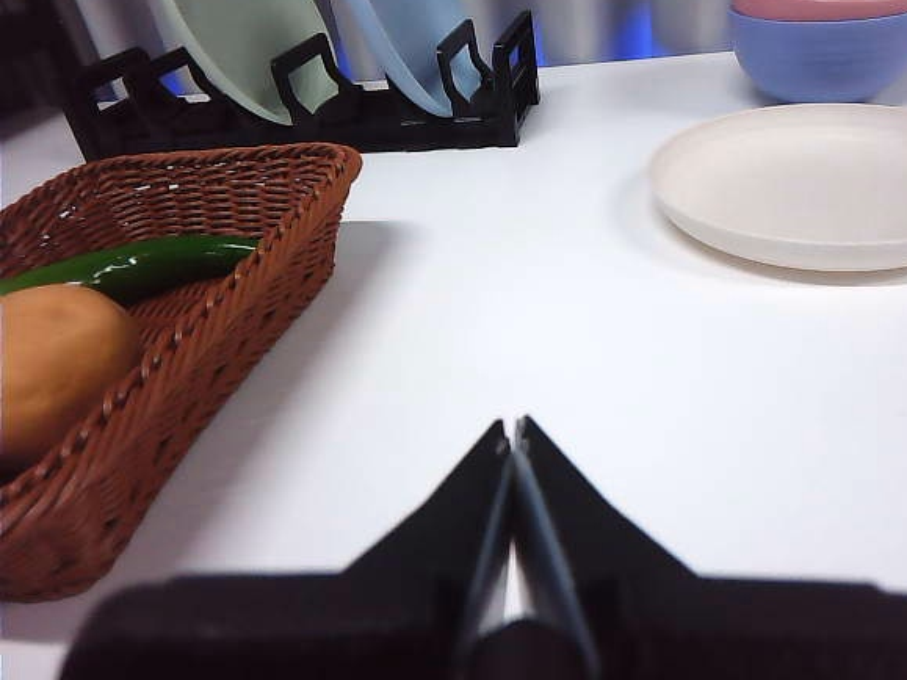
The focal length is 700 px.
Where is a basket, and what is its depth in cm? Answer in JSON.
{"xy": [298, 249], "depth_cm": 34.4}
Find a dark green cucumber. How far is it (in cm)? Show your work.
Location: (133, 264)
Edges: (123, 246), (136, 301)
Size in the image = √((136 − 123)² + (301 − 246)²) = 57 px
Physical size ≈ 3.0 cm
Distance from the camera = focal length × physical size / size in the image = 700 × 3.0 / 57 = 36.8 cm
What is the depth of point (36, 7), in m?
0.82
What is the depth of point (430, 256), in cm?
43.7
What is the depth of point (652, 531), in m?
0.24
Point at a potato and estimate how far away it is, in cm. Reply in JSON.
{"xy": [55, 368], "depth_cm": 26.3}
